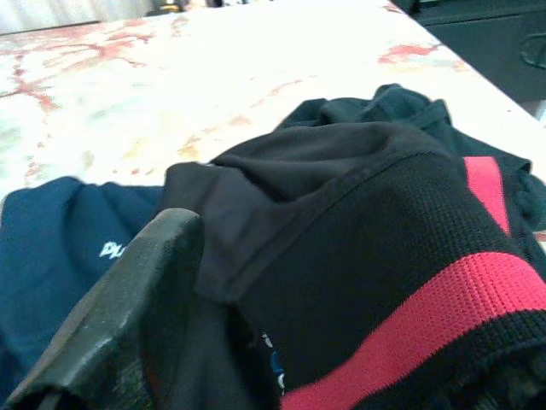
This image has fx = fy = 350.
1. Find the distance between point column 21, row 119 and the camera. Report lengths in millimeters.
380
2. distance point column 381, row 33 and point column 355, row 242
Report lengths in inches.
18.2
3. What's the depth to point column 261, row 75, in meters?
0.405
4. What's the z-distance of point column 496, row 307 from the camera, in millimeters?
65
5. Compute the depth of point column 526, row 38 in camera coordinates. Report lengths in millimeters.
1000
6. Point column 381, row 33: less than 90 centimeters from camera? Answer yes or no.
Yes.
